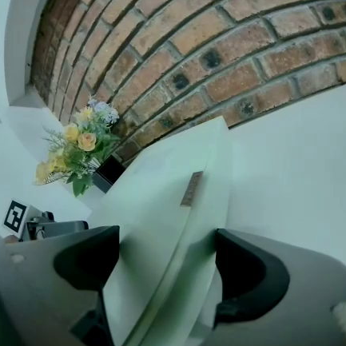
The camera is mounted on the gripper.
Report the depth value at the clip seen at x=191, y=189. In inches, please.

3.7 inches.

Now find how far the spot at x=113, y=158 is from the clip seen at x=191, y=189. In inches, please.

14.0 inches.

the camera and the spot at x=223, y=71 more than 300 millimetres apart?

No.

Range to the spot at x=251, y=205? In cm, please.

14.0 centimetres.

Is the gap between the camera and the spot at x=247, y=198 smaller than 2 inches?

No.

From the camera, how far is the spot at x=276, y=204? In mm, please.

120 millimetres.

